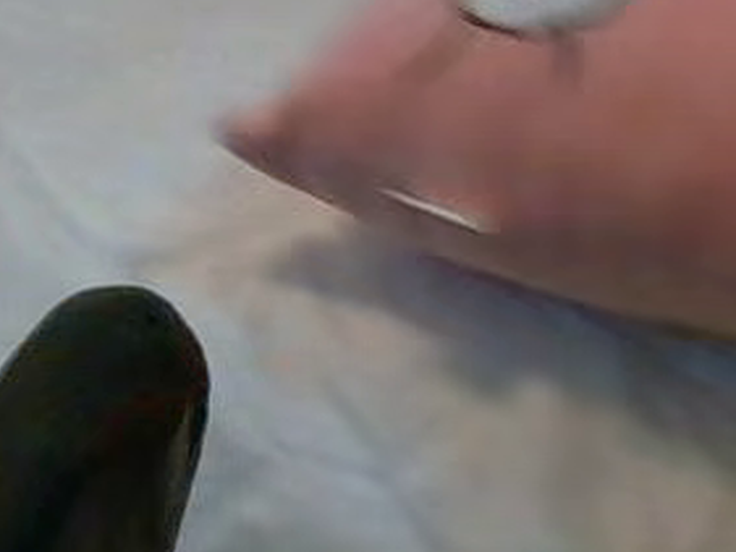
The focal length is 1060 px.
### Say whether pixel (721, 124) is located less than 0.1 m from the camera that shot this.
no

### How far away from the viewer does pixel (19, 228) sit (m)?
roughly 0.430 m

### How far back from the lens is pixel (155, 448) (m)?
roughly 0.088 m

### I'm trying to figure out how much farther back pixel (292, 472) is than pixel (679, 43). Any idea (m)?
roughly 0.048 m

